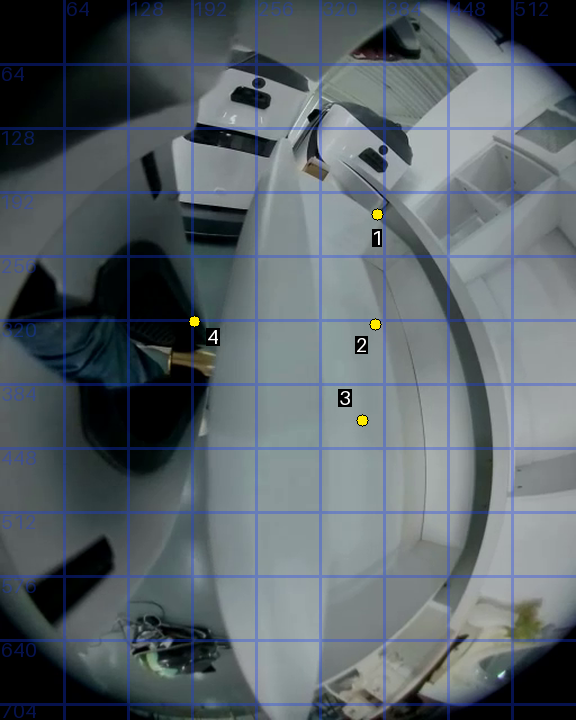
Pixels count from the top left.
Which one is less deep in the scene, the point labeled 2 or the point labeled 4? point labeled 4
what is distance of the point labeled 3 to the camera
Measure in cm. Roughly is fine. 17
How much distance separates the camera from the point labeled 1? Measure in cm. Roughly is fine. 23
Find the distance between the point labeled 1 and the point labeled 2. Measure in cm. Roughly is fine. 22
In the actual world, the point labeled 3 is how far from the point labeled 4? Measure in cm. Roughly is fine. 18
